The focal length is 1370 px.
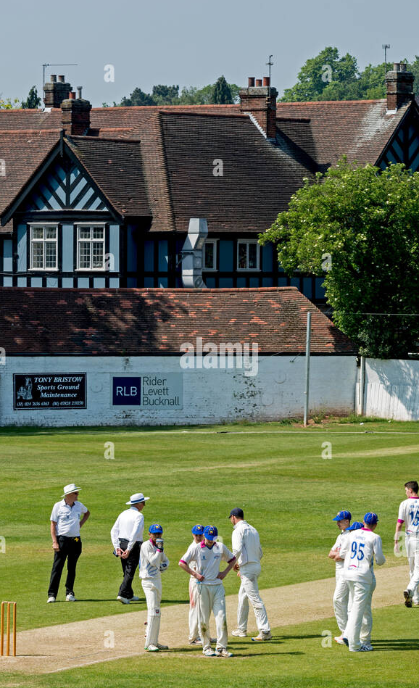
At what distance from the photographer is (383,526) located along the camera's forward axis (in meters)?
28.8

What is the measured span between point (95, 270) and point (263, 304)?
10.2 metres

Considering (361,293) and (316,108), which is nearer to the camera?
(361,293)

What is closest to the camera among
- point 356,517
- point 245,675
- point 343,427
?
point 245,675

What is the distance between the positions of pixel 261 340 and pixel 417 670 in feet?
134

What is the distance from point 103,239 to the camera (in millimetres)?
65869

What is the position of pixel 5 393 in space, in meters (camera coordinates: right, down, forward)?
(-8.15, 1.97, 54.90)

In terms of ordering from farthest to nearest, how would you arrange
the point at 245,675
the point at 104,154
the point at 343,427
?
the point at 104,154, the point at 343,427, the point at 245,675

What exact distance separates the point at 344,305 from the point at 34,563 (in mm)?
34891

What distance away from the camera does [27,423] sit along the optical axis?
181ft

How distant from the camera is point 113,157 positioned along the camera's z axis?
6832 cm

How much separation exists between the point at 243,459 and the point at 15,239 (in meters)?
27.3

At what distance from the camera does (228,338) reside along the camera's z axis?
190 ft

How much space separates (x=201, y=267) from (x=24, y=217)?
351 inches

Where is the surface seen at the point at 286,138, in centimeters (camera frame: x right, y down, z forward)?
(407, -1084, 7282)

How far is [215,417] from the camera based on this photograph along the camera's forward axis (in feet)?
185

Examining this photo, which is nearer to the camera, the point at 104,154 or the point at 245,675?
the point at 245,675

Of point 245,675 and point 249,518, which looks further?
point 249,518

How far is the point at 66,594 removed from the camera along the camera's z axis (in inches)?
847

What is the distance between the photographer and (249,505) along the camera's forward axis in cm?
3198

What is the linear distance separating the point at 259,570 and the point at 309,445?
2850 centimetres

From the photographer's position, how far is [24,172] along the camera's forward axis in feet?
226

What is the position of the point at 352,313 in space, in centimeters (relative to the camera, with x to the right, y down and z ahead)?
(603, -128, 5791)
